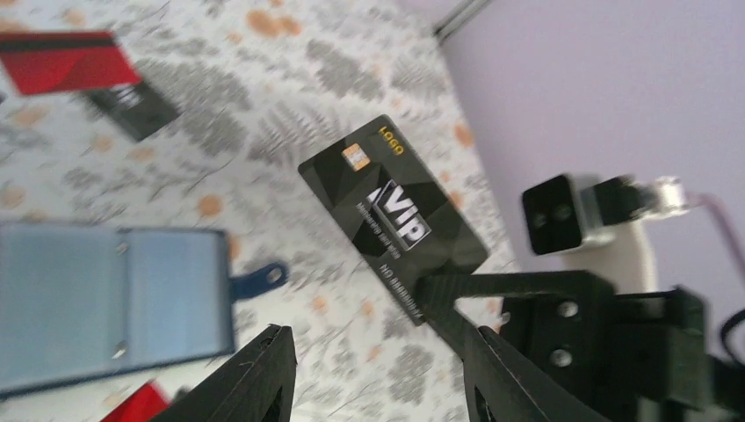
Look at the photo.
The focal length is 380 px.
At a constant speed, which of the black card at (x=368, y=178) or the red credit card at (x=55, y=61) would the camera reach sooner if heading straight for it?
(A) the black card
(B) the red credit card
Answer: A
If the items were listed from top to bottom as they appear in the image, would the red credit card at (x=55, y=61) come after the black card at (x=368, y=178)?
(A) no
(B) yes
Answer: A
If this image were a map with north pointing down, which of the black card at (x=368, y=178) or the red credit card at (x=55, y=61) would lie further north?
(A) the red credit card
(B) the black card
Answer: B
